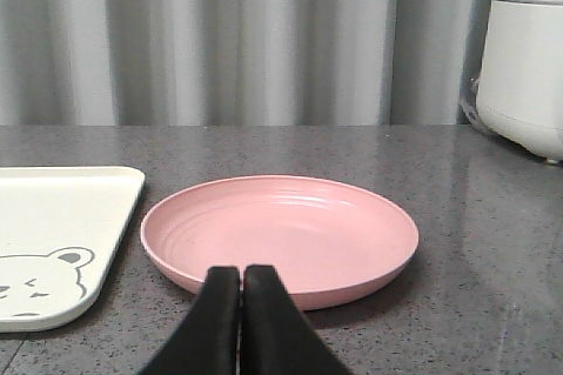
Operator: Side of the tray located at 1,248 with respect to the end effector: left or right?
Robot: Left
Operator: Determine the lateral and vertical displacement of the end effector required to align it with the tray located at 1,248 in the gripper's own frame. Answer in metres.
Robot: 0.179 metres to the left / 0.148 metres down
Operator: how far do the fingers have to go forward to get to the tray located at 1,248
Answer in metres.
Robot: 0.291 metres
